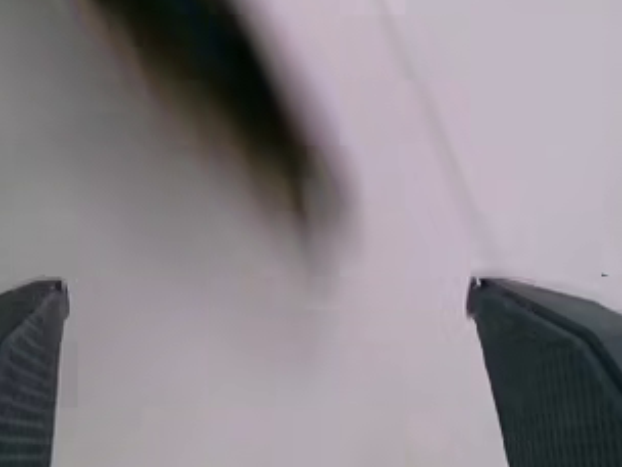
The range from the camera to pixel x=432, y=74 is 31.9 cm.
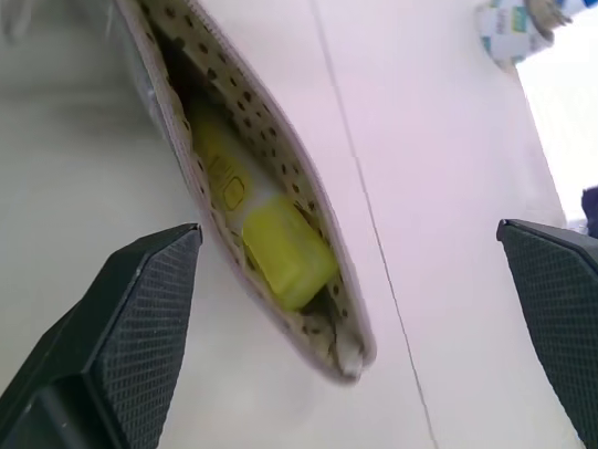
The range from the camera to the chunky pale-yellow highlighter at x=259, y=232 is 17.6 cm.
